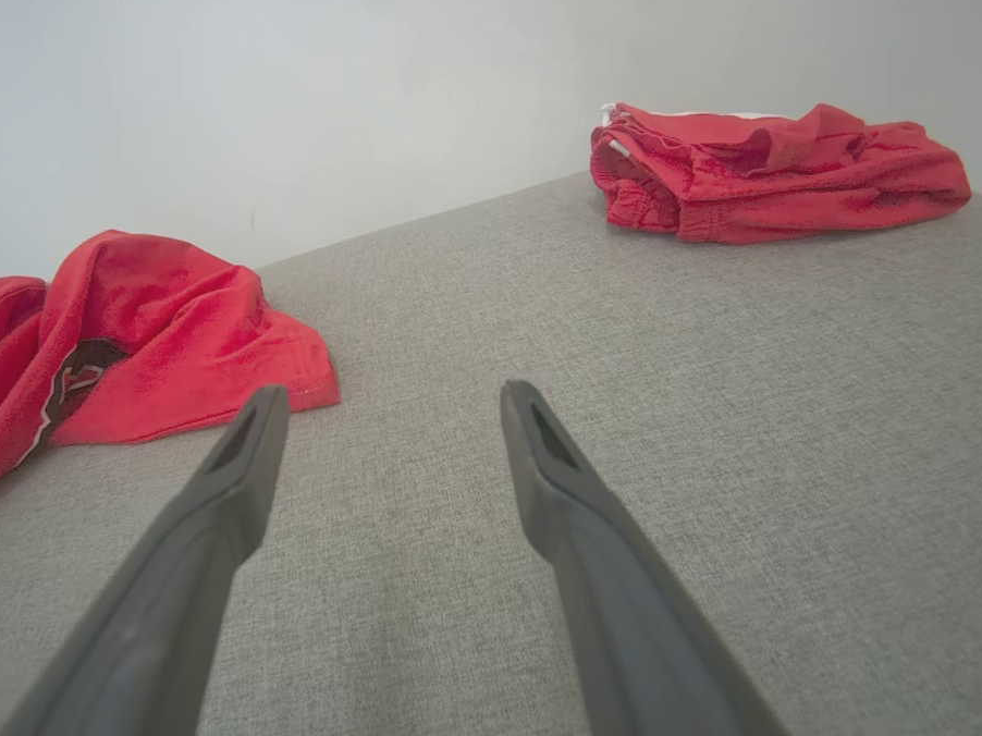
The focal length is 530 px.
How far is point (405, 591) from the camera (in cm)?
16.9
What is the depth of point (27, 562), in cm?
21.5
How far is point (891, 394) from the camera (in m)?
0.18
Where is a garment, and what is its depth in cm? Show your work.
Location: (729, 179)
Edges: (780, 118), (780, 238)
Size in pixels = 238 - 118 = 120 px
Actual size ≈ 5.6 cm
Depth = focal length · actual size / size in pixels = 530 · 5.6 / 120 = 24.7 cm
